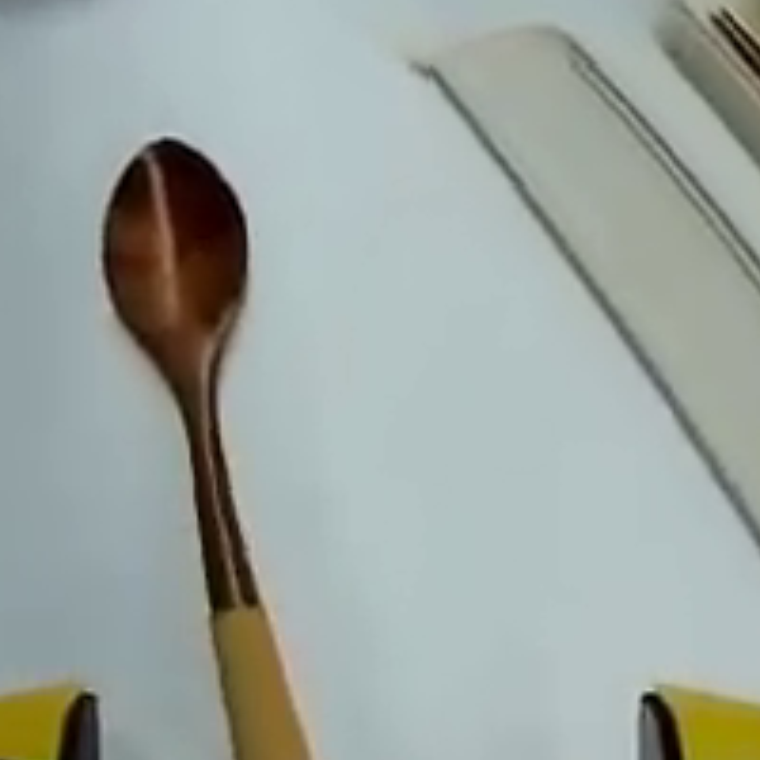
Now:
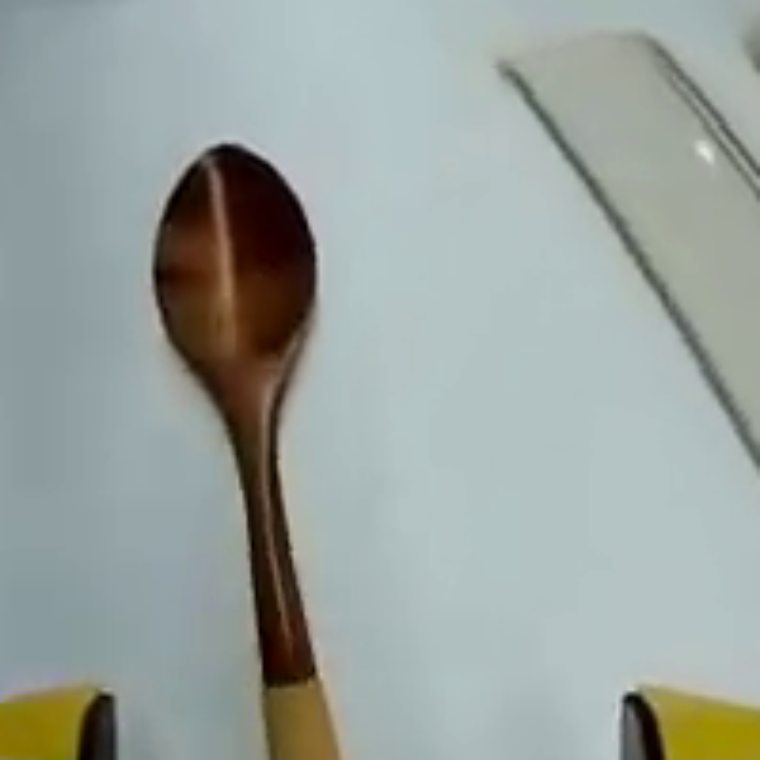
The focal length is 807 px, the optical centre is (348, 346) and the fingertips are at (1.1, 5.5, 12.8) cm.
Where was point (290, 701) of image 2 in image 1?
[234, 624]
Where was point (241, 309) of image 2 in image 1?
[182, 285]
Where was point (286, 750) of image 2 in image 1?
[233, 671]
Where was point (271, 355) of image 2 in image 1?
[210, 323]
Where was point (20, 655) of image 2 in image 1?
out of view
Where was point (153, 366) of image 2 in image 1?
[103, 342]
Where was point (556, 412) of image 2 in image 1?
[476, 368]
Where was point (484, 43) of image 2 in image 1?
[404, 43]
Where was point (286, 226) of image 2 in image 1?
[220, 207]
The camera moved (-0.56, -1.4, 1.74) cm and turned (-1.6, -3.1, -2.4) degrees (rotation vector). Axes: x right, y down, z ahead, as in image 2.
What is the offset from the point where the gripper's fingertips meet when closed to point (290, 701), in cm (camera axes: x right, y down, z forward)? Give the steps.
Match in image 1: (234, 624)
Lens distortion: too large to triangulate
Depth by eye ≈ 15.0 cm
Right of the camera ≈ -1.2 cm
Down from the camera ≈ 7.1 cm
Offset = (right, down, depth) − fingertips = (-1.2, 7.1, 15.0) − (1.1, 5.5, 12.8) = (-2.3, 1.6, 2.2) cm
Between the fingers? no
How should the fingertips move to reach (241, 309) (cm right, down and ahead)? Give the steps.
Match in image 1: (182, 285)
Lens distortion: small
Corrected for the turn = (182, 285) rotated by (1.6, 3.1, 2.4) degrees = (230, 257)
Disparity in y = 257 − 309 = -52 px
Pixels from centre = 257 − 346 = -89 px
Depth = (focal length × move down − pixels from centre × move ahead) / disparity = (807 × (-1.4) − (-89) × 1.74) / (-52) = (-1129.8 − (-154.86)) / (-52) = -974.94 / (-52) = 18.7 cm
Right of the camera = (x − centre x) × depth / focal length = (241 − 348) × 18.7 / 807 = -2.5 cm
Down from the camera = (y − centre y) × depth / focal length = (309 − 346) × 18.7 / 807 = -0.9 cm
Offset = (right, down, depth) − fingertips = (-2.5, -0.9, 18.7) − (1.1, 5.5, 12.8) = (-3.6, -6.4, 5.9) cm
Between the fingers? no
